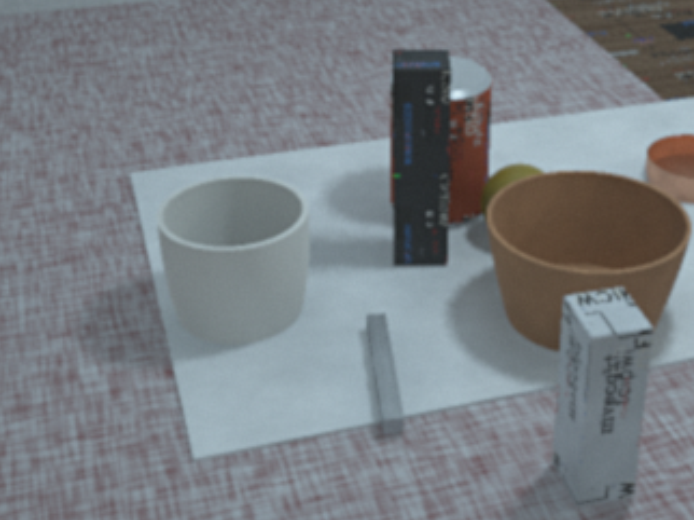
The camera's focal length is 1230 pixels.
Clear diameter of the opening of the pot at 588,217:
0.125 m
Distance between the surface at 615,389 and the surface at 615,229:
0.235 m
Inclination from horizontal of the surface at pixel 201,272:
88 degrees
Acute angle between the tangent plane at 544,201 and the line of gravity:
10 degrees
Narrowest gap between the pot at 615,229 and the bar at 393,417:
0.075 m
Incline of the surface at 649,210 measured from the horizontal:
81 degrees
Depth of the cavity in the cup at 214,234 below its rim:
0.067 m
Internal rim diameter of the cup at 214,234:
0.088 m
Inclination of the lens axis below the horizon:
32 degrees
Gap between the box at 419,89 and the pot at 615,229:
0.038 m
